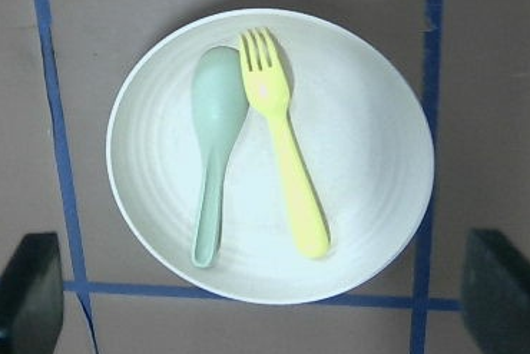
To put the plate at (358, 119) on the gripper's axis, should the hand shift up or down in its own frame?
down
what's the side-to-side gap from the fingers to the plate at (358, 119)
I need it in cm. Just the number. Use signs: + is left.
-7.4
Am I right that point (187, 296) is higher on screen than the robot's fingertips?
no
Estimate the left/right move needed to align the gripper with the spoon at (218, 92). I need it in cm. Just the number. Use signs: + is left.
+1.3
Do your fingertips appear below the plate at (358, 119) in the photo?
yes
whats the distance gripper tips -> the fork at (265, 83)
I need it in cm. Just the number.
24.7
